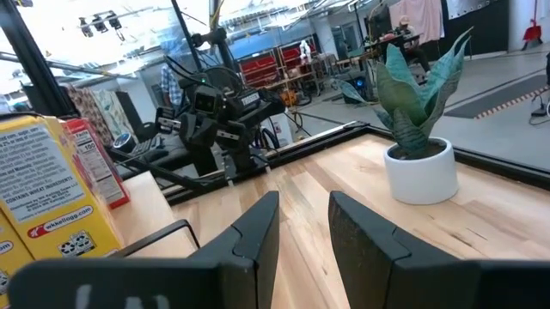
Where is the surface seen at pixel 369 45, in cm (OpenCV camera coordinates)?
(165.9, -204.6, 507.5)

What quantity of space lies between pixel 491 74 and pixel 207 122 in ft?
18.378

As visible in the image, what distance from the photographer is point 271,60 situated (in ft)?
17.731

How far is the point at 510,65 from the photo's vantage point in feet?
15.372

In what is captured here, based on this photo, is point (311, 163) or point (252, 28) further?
point (252, 28)

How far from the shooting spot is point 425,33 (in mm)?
4980

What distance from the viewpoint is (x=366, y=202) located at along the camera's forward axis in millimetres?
474

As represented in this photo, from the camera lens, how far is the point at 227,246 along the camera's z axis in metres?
0.064

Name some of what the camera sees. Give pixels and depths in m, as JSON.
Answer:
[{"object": "yellow box", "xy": [43, 189], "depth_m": 0.168}]

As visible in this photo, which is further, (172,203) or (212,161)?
(212,161)

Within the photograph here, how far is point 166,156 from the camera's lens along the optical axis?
1147 millimetres

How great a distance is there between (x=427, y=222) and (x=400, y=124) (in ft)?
0.474

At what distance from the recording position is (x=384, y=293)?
6.1 centimetres

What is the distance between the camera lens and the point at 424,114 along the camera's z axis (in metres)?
0.395

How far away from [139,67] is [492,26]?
20.996 ft

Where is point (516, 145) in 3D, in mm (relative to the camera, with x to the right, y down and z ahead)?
(2019, -99, 2356)

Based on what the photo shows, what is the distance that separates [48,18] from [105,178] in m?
5.158

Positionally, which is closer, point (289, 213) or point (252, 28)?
point (289, 213)
